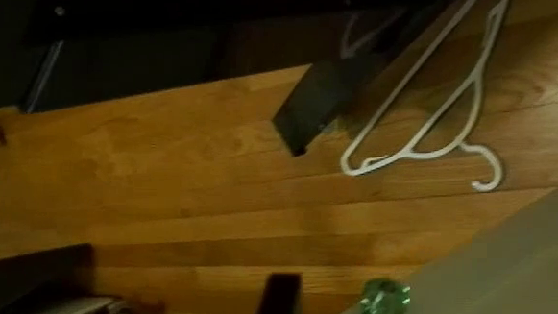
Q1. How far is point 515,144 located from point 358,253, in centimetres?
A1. Somewhere around 38cm.

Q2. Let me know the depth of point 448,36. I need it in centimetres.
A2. That's 102cm.

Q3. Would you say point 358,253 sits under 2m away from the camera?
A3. Yes.

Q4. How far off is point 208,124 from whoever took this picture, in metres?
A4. Its depth is about 1.48m.

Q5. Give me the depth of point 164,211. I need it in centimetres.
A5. It's roughly 167cm from the lens.

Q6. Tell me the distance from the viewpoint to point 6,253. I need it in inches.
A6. About 96in from the camera.

